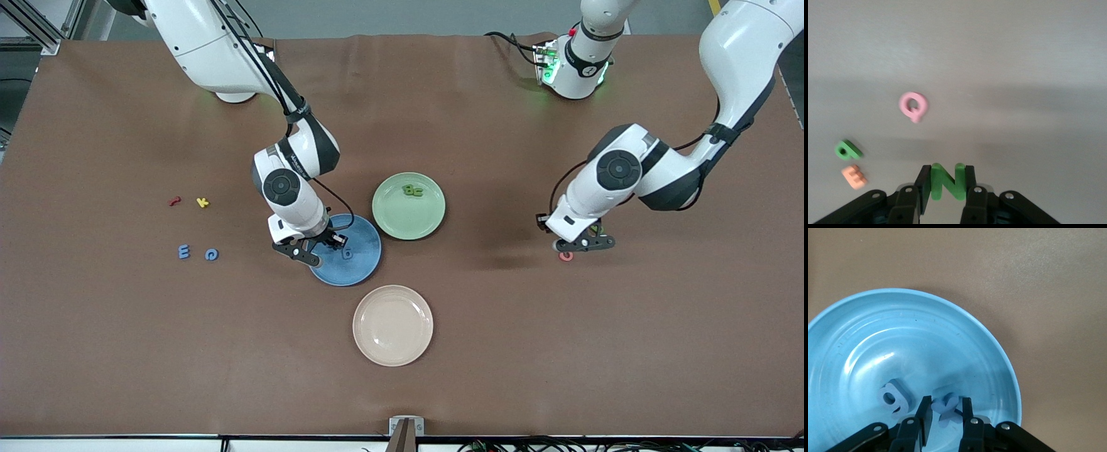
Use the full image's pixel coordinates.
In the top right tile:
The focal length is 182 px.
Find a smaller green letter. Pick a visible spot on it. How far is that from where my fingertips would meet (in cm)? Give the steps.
Where the fingertips would meet: at (947, 182), depth ≈ 16.4 cm
Smaller green letter: at (847, 149), depth ≈ 25.1 cm
Ahead = object depth - fingertip depth = 25.1 - 16.4 = 8.7 cm
Right of the fingertips ≈ -14.6 cm
Down from the fingertips ≈ -1.2 cm
Straight-line distance = √(ahead² + right² + down²) = √(8.7² + (-14.6)² + (-1.2)²) = 17.0 cm
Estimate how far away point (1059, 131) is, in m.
0.24
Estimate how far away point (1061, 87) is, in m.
0.22
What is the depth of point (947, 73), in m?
0.23
